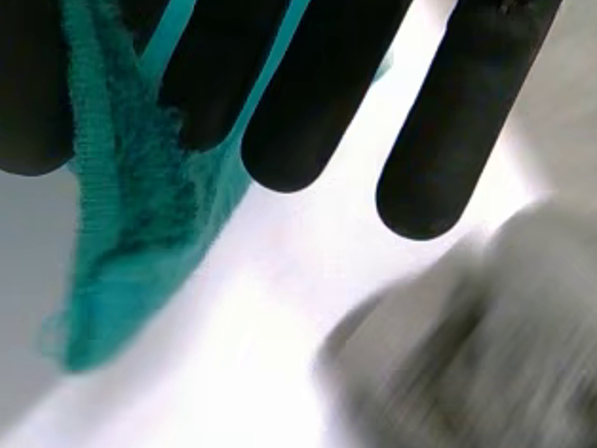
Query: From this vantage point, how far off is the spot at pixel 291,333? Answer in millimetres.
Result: 296
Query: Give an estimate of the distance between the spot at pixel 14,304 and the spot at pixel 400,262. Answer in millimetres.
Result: 216
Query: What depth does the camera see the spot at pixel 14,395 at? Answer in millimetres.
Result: 197
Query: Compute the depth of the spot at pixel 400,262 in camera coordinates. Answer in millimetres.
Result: 378
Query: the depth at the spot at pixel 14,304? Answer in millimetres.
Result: 206
